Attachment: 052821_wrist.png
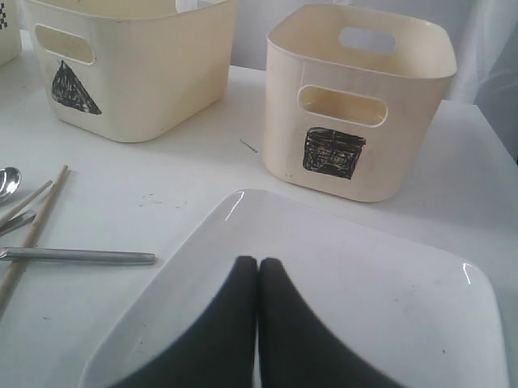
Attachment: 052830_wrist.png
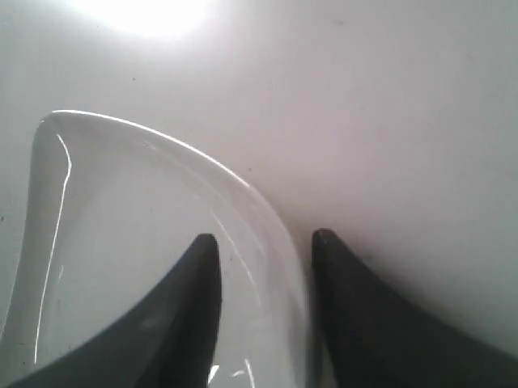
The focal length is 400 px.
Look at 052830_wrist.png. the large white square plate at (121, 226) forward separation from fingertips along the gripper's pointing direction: 5 centimetres
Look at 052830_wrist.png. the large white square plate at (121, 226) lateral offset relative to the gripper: 6 centimetres to the left
